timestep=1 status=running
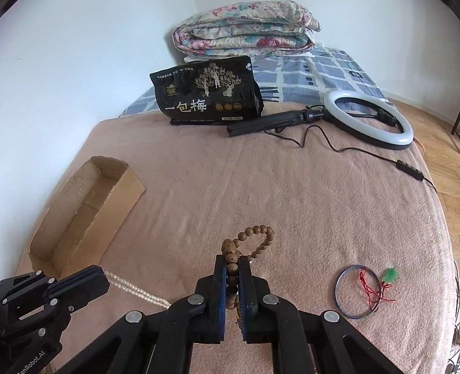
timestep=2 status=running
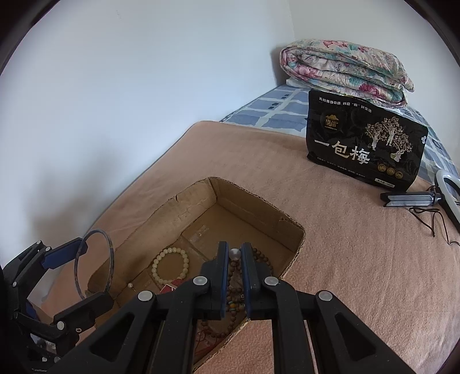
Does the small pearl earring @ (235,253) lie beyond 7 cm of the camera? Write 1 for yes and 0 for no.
1
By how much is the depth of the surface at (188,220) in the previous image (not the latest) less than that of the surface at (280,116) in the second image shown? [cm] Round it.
24 cm
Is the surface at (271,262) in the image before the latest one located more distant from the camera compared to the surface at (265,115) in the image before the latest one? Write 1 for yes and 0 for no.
0
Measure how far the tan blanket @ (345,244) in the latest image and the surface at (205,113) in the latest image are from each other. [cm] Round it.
Approximately 54 cm
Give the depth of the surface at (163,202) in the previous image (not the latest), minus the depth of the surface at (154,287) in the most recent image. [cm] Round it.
11 cm
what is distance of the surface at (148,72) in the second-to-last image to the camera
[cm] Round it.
Approximately 80 cm
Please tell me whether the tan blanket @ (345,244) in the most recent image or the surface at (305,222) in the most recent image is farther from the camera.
The surface at (305,222) in the most recent image
